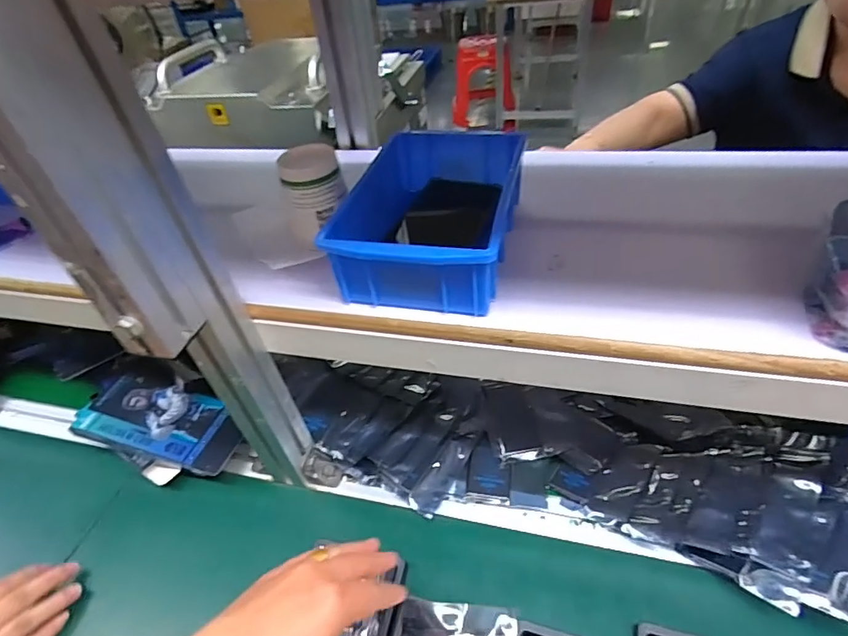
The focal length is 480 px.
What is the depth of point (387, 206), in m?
0.382
